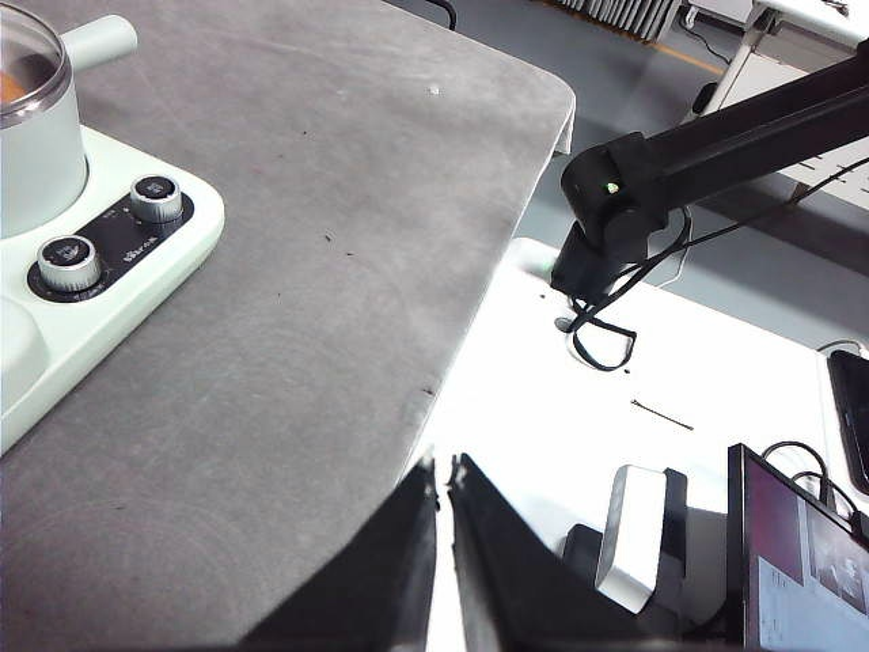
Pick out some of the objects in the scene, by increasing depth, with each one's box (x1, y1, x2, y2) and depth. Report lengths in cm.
- white and black device: [595, 466, 687, 622], 30.9 cm
- black monitor: [726, 444, 869, 652], 37.8 cm
- small pot with lid: [0, 3, 137, 238], 40.1 cm
- black electronic device: [551, 41, 869, 306], 48.6 cm

